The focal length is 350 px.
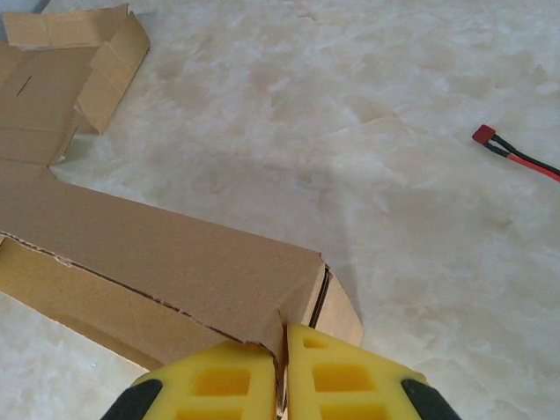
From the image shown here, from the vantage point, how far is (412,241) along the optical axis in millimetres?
257

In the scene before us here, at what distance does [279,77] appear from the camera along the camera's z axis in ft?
1.220

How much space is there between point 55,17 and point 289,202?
484 millimetres

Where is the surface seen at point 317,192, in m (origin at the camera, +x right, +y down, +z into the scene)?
(0.032, -0.015, 0.298)

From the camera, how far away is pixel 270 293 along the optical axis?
0.295 feet

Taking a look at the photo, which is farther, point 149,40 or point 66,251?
point 149,40

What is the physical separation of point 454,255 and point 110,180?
340mm

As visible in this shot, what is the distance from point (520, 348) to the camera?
8.29 inches

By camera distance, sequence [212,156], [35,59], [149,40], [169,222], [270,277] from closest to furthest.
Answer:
[270,277] < [169,222] < [212,156] < [149,40] < [35,59]

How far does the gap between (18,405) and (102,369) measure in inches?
3.17

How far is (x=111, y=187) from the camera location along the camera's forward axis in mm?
368

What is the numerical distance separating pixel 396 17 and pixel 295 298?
0.373 m

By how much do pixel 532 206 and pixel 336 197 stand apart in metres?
0.141

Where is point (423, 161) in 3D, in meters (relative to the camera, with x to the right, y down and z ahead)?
(0.118, -0.040, 0.283)

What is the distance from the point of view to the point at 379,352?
0.231 meters

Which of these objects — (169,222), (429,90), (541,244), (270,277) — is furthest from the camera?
(429,90)

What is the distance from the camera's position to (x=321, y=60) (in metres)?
0.366

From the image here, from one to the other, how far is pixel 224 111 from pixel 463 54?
0.785 feet

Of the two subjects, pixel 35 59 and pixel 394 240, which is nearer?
pixel 394 240

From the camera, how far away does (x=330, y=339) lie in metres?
0.081

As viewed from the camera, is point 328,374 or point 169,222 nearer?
point 328,374

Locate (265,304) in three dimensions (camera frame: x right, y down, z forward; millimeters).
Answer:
(-4, 23, 86)

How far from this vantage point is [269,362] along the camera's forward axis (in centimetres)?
7.1
